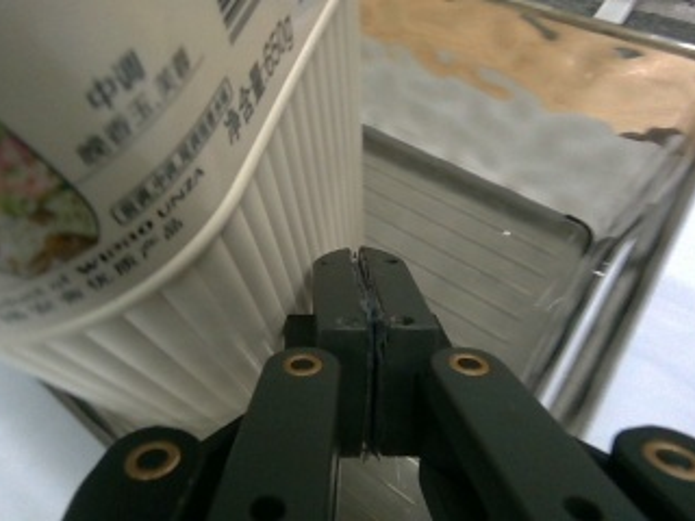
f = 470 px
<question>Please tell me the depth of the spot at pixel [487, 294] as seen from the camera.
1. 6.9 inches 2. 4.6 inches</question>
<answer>1</answer>
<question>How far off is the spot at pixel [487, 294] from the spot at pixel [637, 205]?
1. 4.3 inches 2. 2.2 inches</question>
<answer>2</answer>
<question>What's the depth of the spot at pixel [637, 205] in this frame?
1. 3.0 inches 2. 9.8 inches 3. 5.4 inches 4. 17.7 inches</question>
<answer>3</answer>
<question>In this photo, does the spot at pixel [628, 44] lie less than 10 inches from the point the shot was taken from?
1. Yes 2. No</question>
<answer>1</answer>
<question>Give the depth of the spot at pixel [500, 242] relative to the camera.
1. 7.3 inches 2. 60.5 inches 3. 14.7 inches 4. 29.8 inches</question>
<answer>1</answer>
